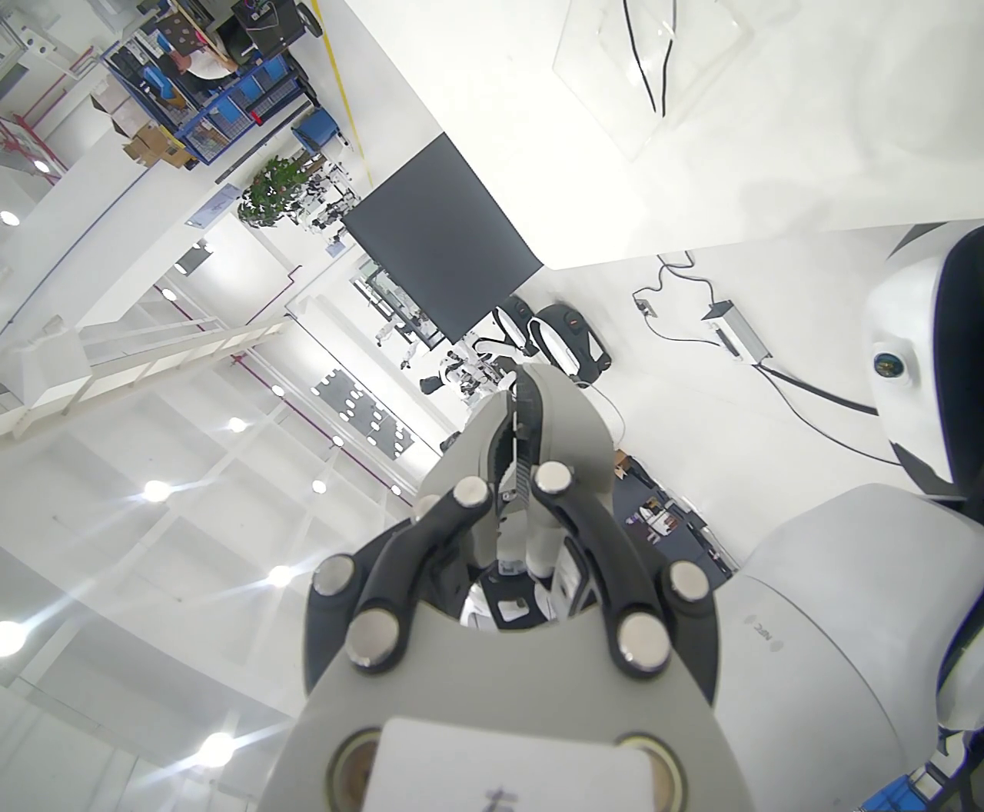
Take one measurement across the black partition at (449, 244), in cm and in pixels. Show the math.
Physical span ≈ 77.4 cm
Endpoints: (391, 176), (500, 303)
Apparent span = √((500 - 391)² + (303 - 176)²) = 167 px
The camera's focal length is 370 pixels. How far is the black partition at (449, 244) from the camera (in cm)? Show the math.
Distance from the camera = focal length × physical span / apparent span = 370 × 77.4 / 167 = 171.5 cm
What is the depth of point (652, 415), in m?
3.041
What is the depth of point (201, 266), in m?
5.258
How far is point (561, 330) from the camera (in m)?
2.795
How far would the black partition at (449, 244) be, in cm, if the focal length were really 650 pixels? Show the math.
Distance from the camera = focal length × physical span / apparent span = 650 × 77.4 / 167 = 301.3 cm
